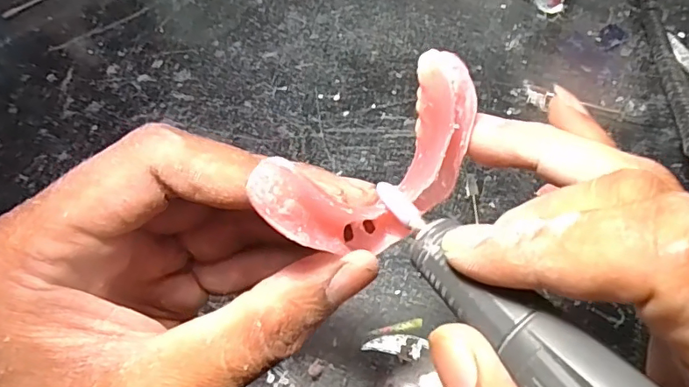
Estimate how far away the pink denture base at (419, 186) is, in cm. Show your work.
Opposite edges: (267, 223), (474, 86)
Actual span ~ 6.8 cm
Apparent span = sqrt((474 - 267)**2 + (223 - 86)**2) = 248 px
Focal length ~ 530 px
Depth = focal length * actual span / apparent span = 530 * 6.8 / 248 = 14.5 cm
